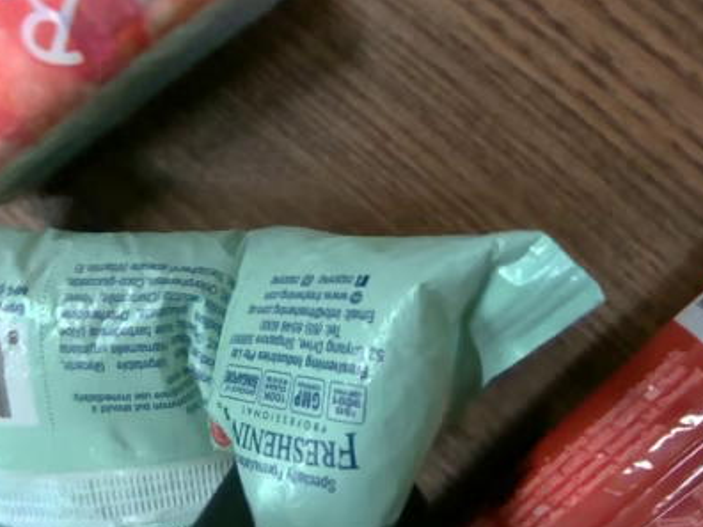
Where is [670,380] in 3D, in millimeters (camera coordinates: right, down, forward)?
(48, 18, 89)

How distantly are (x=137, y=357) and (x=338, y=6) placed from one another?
0.066 m

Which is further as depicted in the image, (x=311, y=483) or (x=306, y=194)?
(x=306, y=194)

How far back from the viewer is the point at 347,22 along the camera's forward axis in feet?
0.322

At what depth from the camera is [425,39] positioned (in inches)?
3.79

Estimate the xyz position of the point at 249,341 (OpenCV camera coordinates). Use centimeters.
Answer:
(-1.4, 1.1, 7.9)

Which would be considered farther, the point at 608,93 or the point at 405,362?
the point at 608,93

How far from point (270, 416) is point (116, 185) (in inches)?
2.53

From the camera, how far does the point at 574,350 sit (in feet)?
0.332

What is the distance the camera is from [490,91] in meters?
0.096

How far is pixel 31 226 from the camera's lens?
0.119m

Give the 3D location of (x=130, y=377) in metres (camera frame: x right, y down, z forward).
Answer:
(-0.034, 0.018, 0.087)

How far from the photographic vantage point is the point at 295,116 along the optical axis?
10.3 centimetres

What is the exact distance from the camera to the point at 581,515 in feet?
0.310

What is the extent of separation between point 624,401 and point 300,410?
0.175 feet

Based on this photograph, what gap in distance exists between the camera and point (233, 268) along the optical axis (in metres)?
0.090

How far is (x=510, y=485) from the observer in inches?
3.95

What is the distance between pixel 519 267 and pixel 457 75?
3.7cm

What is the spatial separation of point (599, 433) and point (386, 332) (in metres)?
0.047

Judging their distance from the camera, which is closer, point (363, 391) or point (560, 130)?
point (363, 391)

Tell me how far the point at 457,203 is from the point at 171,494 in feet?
0.224
